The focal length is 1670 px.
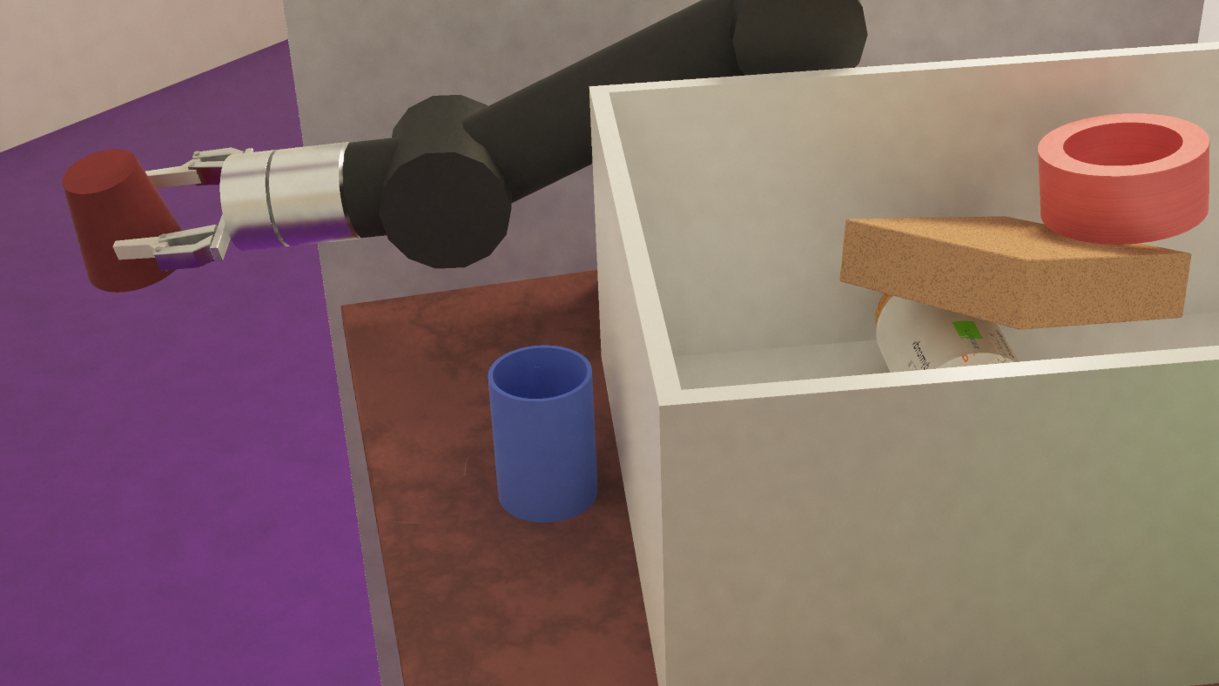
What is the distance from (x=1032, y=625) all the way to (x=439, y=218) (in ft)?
1.703

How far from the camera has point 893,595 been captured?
2.915 ft

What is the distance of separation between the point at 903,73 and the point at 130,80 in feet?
10.632

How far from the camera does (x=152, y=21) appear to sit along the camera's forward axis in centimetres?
405.4

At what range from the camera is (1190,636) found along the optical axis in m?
0.925

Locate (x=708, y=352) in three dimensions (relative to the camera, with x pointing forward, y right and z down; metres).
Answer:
(1.258, 0.074, 0.007)

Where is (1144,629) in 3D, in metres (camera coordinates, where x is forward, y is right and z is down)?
(0.919, 0.294, 0.158)

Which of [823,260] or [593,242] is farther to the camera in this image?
[593,242]

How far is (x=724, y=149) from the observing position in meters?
1.172

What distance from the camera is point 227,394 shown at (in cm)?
293.4

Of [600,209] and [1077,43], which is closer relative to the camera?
[600,209]

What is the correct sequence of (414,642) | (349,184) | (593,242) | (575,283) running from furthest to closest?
(593,242) → (575,283) → (349,184) → (414,642)

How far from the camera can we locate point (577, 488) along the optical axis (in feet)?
3.574

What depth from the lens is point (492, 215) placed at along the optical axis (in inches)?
47.34

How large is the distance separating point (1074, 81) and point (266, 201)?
0.585m

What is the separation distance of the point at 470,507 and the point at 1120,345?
505 millimetres

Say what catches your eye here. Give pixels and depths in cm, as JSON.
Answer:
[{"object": "mug", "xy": [543, 433], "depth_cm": 105.7}, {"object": "cup", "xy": [114, 215], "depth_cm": 124.3}]

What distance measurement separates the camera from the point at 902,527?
865 millimetres
